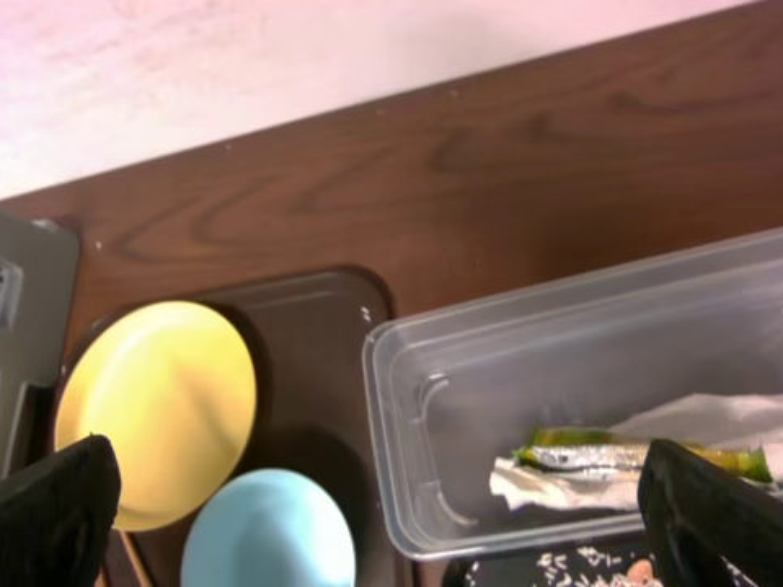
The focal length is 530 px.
From the fingertips, the distance to the dark brown serving tray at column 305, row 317 comes to 36.1 centimeters.
